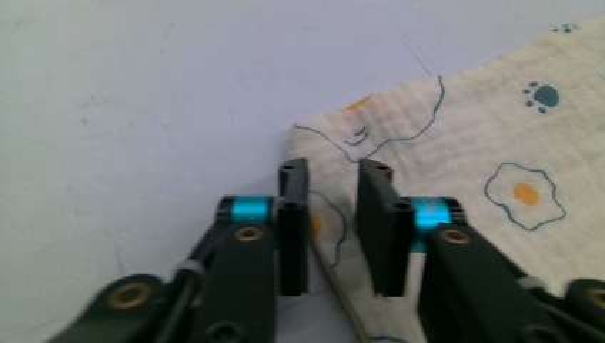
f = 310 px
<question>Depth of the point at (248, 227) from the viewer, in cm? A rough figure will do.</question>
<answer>around 7 centimeters</answer>
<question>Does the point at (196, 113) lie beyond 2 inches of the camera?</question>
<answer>yes</answer>
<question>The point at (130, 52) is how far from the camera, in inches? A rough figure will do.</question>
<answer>around 6 inches</answer>
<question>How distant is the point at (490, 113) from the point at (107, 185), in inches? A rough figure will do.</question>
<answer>around 6 inches</answer>
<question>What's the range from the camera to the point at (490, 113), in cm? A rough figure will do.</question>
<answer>around 14 centimeters</answer>
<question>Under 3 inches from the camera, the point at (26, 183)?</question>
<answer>no</answer>
